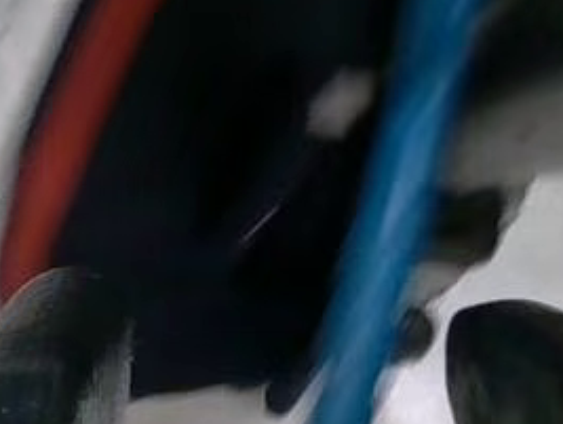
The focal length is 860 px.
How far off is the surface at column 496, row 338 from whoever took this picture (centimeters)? 9.2 centimetres
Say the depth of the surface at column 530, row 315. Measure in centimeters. 9.2 centimetres
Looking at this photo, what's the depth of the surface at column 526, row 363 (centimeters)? 8.3 centimetres
